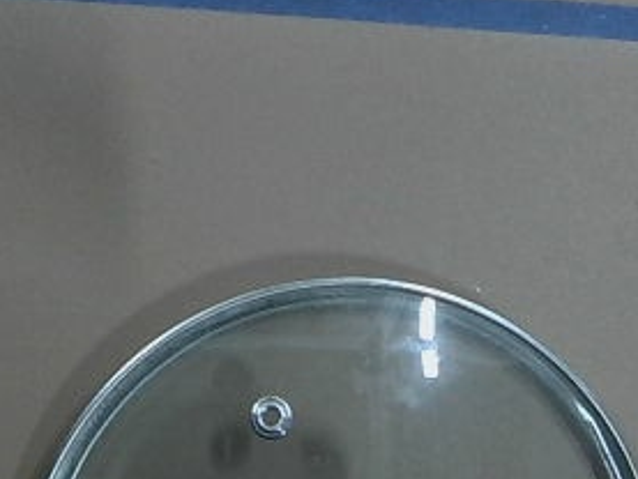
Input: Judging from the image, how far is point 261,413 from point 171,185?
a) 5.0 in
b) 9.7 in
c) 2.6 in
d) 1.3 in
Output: c) 2.6 in
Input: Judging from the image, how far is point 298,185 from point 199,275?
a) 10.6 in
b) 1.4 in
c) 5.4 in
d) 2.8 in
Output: b) 1.4 in
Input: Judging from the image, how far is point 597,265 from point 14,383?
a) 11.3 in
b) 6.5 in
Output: b) 6.5 in
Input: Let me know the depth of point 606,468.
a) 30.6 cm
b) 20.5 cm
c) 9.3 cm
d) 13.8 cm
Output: a) 30.6 cm
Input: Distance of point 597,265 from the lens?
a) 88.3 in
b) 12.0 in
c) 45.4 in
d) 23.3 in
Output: b) 12.0 in
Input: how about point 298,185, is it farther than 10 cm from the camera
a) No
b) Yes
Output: b) Yes
